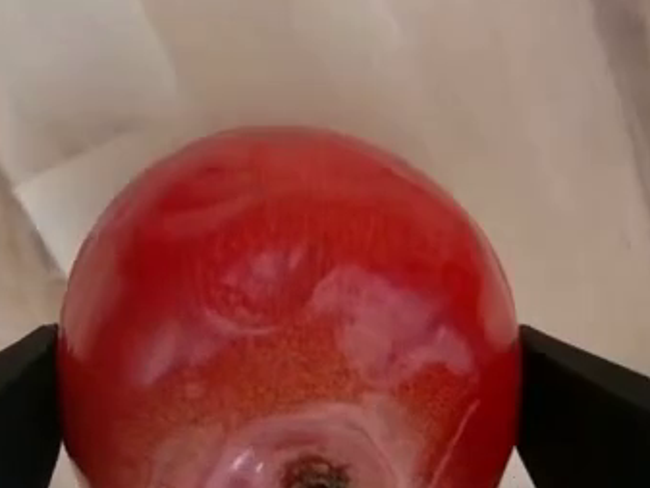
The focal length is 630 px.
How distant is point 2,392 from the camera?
7.3 cm

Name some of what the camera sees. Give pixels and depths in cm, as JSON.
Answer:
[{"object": "round red fruit", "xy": [284, 353], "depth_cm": 7.6}]

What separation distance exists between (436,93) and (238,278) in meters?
0.077

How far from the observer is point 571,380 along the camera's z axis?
0.301ft

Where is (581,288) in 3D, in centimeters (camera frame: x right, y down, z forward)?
(5.9, 1.0, 15.7)

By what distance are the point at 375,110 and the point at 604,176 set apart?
0.178 ft

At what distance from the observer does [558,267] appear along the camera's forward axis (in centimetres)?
15.4

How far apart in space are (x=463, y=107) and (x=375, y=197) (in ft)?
0.200

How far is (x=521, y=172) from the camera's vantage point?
0.145 metres

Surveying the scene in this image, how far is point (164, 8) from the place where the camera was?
12.1cm

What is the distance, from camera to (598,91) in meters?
0.140

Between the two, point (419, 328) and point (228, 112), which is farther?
point (228, 112)

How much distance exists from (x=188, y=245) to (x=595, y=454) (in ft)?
0.197

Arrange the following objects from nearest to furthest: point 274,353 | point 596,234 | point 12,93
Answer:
point 274,353 < point 12,93 < point 596,234

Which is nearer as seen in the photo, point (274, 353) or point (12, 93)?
point (274, 353)

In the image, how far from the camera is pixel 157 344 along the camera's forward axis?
7.6 cm

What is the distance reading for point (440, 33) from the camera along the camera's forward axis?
131 millimetres

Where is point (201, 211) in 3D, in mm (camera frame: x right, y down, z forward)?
(-16, -4, 80)
